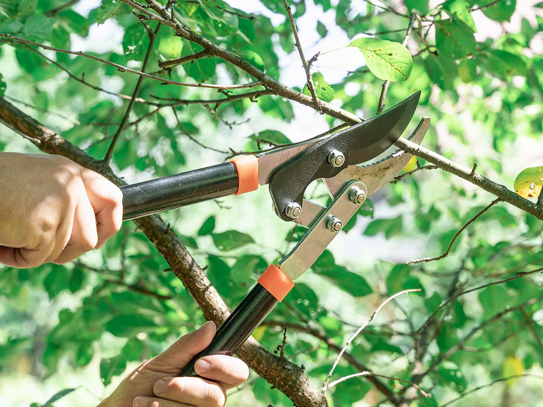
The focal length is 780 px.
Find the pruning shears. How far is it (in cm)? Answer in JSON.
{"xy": [290, 201], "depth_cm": 64.8}
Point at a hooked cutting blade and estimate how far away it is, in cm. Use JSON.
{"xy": [341, 143], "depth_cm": 64.7}
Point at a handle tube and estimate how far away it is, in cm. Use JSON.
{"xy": [179, 190], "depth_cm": 58.0}
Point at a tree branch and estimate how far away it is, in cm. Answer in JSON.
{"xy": [133, 96], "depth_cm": 74.5}
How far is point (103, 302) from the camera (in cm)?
99.6
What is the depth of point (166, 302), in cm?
94.3
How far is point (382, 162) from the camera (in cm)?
66.9
